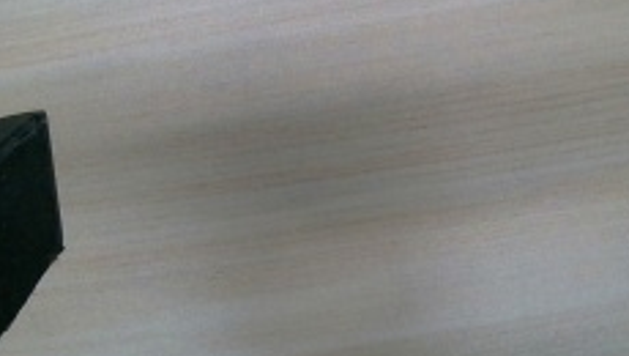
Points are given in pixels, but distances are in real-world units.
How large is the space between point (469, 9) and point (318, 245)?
7.0cm

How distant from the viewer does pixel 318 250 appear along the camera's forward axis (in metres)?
0.15

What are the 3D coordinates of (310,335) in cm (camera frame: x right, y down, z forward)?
(-0.1, 3.8, 14.7)

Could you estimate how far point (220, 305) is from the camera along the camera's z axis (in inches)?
5.78

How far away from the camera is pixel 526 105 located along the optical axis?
0.487 feet

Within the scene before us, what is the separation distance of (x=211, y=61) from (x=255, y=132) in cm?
2.1

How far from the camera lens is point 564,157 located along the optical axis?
14.9 centimetres

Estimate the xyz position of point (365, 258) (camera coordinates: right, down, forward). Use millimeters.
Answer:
(12, 20, 148)

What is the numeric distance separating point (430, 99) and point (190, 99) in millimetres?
60

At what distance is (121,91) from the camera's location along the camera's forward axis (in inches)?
5.74

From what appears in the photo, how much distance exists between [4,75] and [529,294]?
14.1cm

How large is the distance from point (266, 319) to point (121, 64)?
7.2 cm

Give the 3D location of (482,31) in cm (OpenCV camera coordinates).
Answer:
(4.2, -3.7, 14.8)

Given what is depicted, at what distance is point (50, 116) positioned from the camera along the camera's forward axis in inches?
5.73

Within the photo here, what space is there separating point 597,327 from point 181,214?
0.11 meters

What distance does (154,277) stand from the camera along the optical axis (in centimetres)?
14.6

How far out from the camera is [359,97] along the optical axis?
147 mm

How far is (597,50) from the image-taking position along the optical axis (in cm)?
14.9
